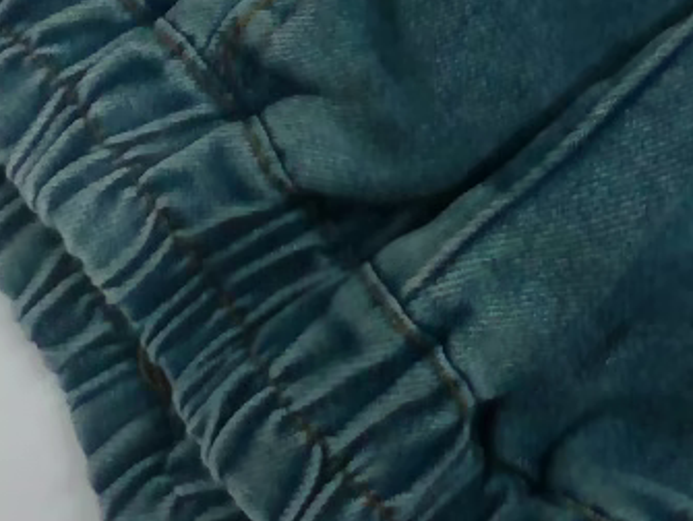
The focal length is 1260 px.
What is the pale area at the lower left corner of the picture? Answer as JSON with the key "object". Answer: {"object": "plain light grey surface"}
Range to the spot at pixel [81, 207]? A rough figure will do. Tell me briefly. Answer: Roughly 25 cm from the viewpoint.
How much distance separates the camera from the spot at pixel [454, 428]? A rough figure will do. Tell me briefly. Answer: 24 cm or so.
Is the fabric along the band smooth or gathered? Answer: Gathered
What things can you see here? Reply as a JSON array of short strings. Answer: ["denim garment", "gathered elastic waistband", "brown stitching", "pale surface"]
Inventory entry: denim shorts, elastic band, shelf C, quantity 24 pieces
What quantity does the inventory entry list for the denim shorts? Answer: 24 pieces
